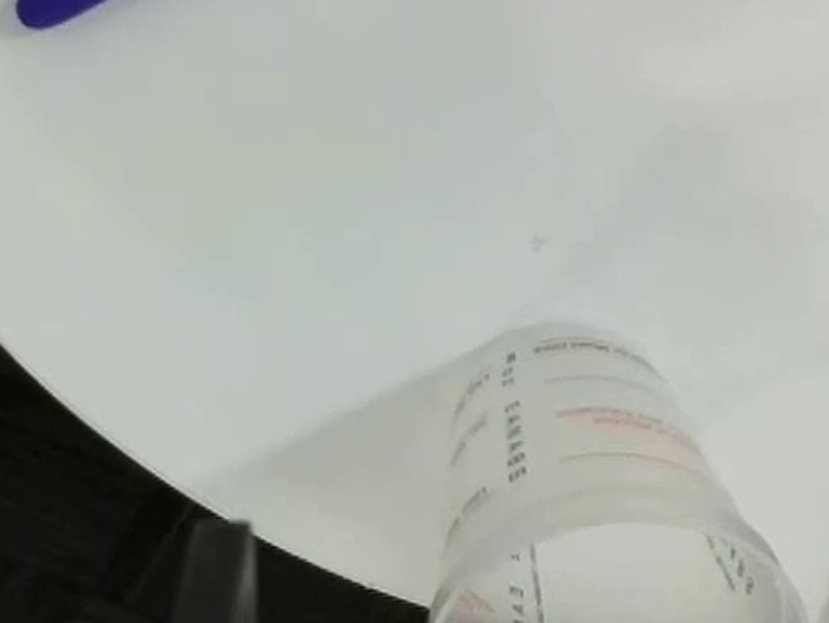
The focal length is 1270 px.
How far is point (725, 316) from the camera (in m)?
0.380
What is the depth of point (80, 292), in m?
0.376
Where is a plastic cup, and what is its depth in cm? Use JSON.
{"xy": [616, 615], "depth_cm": 35.5}
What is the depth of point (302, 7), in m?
0.330
